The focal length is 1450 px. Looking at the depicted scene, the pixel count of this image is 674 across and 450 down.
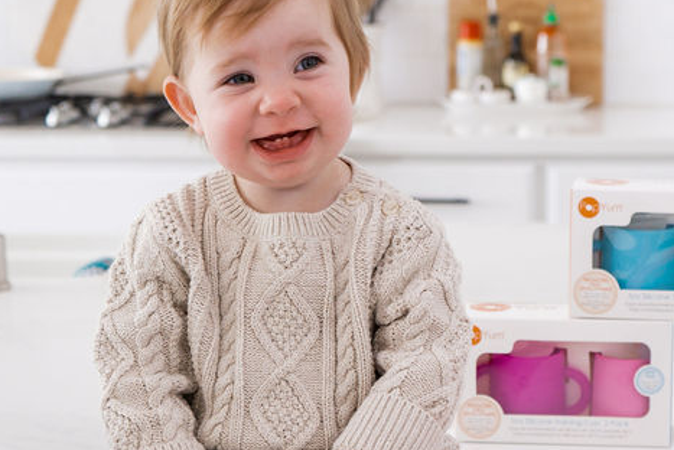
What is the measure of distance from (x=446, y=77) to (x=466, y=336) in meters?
2.49

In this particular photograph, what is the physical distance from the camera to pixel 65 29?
366 centimetres

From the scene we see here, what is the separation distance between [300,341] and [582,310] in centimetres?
34

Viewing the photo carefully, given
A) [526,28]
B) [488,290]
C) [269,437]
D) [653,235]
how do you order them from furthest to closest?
[526,28] > [488,290] > [653,235] > [269,437]

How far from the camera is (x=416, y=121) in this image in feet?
10.8

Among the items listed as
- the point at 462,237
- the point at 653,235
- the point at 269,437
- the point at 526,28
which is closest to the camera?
the point at 269,437

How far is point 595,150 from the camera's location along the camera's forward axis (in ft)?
9.65

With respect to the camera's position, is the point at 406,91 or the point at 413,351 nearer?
the point at 413,351

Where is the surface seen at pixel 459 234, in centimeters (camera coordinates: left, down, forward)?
(-18, 1, 213)

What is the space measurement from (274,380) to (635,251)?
412 mm

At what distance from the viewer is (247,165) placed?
3.65 ft

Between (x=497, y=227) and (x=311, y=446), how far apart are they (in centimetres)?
112

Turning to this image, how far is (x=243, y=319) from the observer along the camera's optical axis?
3.68 ft

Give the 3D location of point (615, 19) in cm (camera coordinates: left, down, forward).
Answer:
(-69, -51, 355)

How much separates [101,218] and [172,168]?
0.18 metres

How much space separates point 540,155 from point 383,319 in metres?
1.87

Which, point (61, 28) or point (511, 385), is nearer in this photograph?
point (511, 385)

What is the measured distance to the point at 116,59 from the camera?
12.0ft

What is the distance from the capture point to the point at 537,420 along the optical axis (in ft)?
4.43

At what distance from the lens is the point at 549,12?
3463 mm

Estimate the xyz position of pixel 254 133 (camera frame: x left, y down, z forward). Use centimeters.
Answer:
(6, -7, 110)

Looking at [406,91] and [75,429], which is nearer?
[75,429]

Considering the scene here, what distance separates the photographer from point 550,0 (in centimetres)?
355
